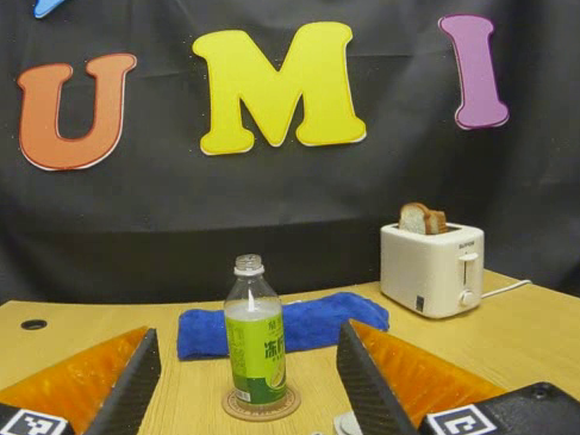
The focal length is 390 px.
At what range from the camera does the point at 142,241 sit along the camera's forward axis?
688 millimetres

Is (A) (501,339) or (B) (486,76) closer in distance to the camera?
(A) (501,339)

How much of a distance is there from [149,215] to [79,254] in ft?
0.617

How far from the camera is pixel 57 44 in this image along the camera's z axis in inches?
25.86

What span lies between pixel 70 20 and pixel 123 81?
0.261 meters

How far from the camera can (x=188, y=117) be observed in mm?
677

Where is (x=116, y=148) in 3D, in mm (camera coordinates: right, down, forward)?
(-340, -149, 671)

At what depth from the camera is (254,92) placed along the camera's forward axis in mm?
675

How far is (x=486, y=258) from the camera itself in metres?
0.763

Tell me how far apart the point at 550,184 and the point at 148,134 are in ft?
2.855

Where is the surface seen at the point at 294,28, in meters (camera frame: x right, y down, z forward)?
(0.019, -0.428, 0.669)

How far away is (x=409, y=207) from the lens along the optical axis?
2.160ft

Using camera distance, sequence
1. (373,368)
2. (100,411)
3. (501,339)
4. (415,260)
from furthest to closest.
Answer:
(415,260) > (501,339) > (373,368) > (100,411)

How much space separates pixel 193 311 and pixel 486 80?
786 millimetres

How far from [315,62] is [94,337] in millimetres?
694

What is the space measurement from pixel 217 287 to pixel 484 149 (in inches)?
25.52

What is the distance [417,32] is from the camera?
68.6 centimetres

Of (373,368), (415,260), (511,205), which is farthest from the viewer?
(511,205)

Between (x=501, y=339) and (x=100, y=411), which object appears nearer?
(x=100, y=411)

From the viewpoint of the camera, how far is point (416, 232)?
634mm

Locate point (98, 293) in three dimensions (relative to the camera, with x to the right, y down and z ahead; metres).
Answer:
(-0.393, 0.193, 0.704)

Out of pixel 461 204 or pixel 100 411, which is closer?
pixel 100 411

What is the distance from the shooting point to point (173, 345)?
528 mm
